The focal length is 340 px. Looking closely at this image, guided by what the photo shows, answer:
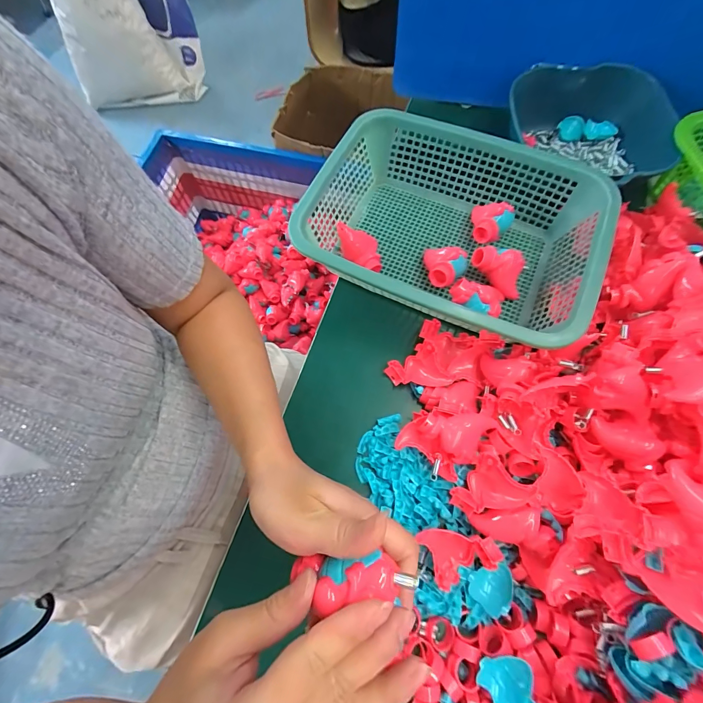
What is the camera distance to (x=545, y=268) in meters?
0.47

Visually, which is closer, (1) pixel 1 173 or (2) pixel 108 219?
(1) pixel 1 173

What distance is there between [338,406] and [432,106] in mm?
542

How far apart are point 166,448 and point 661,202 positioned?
2.232 feet

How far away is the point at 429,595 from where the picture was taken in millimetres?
338

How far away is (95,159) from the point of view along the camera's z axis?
0.19 meters

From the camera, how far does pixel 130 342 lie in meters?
0.25

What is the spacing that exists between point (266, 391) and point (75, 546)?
0.21 metres

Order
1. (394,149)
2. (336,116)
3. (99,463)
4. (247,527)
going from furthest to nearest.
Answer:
(336,116) → (394,149) → (247,527) → (99,463)

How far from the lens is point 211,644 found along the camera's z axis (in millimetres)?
178

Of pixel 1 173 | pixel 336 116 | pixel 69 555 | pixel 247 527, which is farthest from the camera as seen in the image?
pixel 336 116

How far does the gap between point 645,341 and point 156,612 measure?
23.77 inches

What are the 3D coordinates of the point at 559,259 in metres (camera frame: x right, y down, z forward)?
(0.275, -0.122, 0.452)

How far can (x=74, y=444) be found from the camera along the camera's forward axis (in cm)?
23.0

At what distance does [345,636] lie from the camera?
16.5 cm

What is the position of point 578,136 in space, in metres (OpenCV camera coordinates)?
(0.354, -0.335, 0.531)

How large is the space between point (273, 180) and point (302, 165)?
0.12m

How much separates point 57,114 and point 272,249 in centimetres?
84.0

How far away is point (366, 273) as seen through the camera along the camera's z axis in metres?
0.38

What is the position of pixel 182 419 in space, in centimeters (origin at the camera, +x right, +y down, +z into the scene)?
(-17.5, 7.0, 35.3)

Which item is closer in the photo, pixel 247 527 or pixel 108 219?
pixel 108 219

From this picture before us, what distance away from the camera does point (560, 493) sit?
0.34 metres

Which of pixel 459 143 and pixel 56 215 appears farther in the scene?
pixel 459 143
